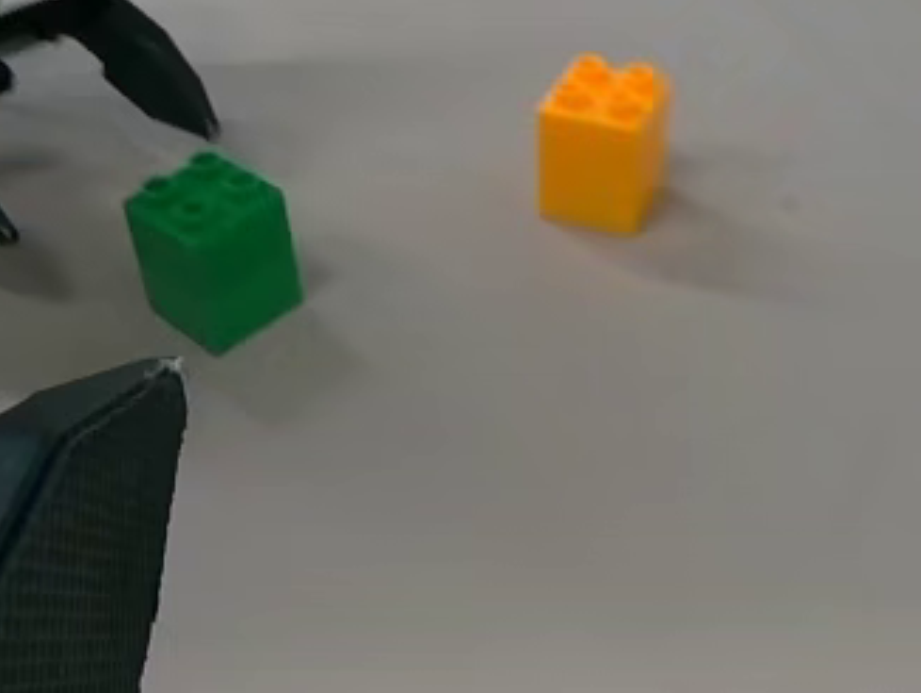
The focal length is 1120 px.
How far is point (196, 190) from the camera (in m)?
0.298
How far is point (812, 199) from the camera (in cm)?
34.6
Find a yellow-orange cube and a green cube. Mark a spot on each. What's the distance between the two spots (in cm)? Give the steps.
Yellow-orange cube: pixel (600, 114), depth ≈ 32.2 cm
Green cube: pixel (210, 227), depth ≈ 28.6 cm
Difference across the image ≈ 10.9 cm
Depth difference = 32.2 − 28.6 = 3.6 cm
Total distance = √(difference across the image² + depth difference²) = √(10.9² + 3.6²) = 11.5 cm
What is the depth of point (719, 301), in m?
0.309
